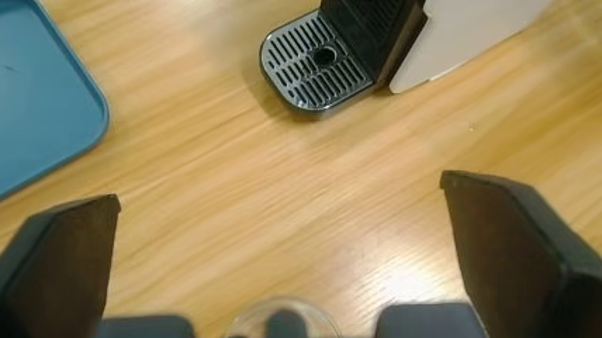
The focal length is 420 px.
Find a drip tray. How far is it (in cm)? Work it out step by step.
Position in the image: (310, 65)
Edges: (281, 26), (339, 104)
Apparent span = √((339 − 281)² + (104 − 26)²) = 97 px
Real span ≈ 8.4 cm
Depth = focal length × real span ÷ apparent span = 420 × 8.4 ÷ 97 = 36.4 cm
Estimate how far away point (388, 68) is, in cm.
33.6
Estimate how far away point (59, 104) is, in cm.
34.2
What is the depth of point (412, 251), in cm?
34.5
